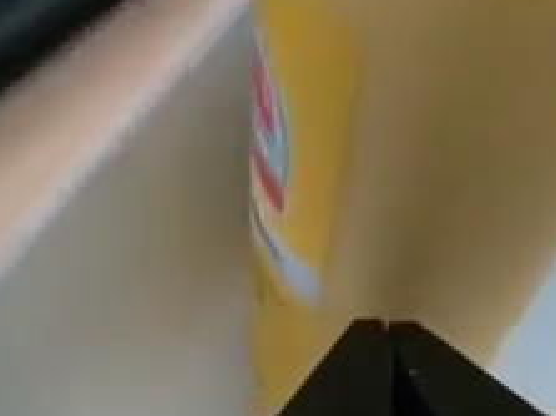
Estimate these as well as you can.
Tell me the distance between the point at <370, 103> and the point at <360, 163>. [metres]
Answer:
0.010 metres
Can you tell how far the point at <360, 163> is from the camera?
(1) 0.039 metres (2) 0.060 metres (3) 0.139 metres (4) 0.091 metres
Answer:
4
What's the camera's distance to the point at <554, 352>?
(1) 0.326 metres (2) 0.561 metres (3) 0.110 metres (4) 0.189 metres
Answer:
4
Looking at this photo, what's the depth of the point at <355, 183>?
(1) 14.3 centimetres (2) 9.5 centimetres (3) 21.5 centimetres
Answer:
2
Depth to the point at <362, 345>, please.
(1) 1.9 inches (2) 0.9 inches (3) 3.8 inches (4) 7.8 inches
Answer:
3
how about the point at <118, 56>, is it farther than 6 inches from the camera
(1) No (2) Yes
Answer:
2
